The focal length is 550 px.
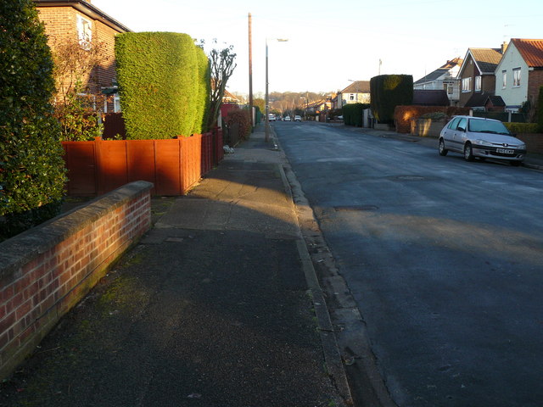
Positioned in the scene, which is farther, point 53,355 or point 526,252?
point 526,252

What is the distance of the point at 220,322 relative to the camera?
4672 mm

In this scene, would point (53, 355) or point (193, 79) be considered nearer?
point (53, 355)

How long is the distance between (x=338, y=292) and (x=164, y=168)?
627 centimetres

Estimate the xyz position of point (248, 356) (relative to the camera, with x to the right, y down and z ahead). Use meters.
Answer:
(-0.17, 1.12, 4.04)

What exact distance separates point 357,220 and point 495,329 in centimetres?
506

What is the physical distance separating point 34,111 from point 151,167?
19.7 feet

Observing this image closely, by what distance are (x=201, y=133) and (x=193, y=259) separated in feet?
32.9

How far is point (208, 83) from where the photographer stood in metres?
16.8

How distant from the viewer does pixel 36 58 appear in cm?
528

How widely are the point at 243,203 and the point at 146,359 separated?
6.95 m

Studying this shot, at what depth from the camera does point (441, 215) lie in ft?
31.9

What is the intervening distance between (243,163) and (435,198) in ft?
30.9

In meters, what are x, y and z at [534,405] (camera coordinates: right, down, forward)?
(1.65, 1.27, 3.49)

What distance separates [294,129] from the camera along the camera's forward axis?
191ft

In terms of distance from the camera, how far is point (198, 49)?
14.6m

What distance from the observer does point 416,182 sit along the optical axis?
14297 mm

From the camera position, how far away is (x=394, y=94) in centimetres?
4878

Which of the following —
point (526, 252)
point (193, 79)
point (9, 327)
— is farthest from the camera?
point (193, 79)

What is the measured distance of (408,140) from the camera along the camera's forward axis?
3612 centimetres

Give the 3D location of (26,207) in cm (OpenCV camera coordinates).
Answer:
(-237, 4, 536)

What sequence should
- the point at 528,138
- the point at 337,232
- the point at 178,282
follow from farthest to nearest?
the point at 528,138 → the point at 337,232 → the point at 178,282
